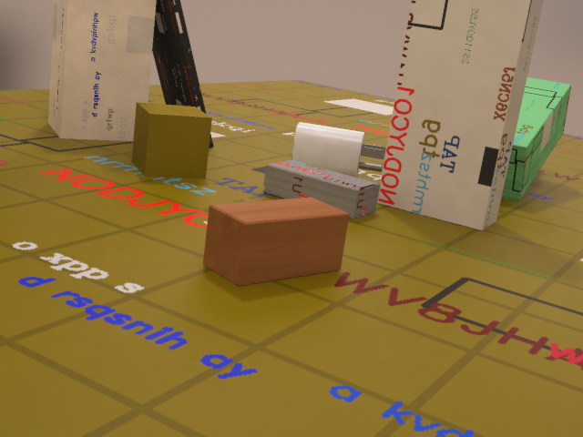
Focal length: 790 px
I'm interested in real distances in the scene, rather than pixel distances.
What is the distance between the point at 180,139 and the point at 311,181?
8.6 cm
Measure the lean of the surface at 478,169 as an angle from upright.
0 degrees
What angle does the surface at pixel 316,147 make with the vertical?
0 degrees
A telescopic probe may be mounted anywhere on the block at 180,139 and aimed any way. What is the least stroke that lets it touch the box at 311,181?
4.1 cm
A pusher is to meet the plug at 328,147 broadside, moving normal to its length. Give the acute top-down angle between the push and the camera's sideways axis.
83 degrees
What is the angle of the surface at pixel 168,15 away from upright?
19 degrees
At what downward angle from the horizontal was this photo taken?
16 degrees
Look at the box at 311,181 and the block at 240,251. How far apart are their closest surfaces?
7.6 cm
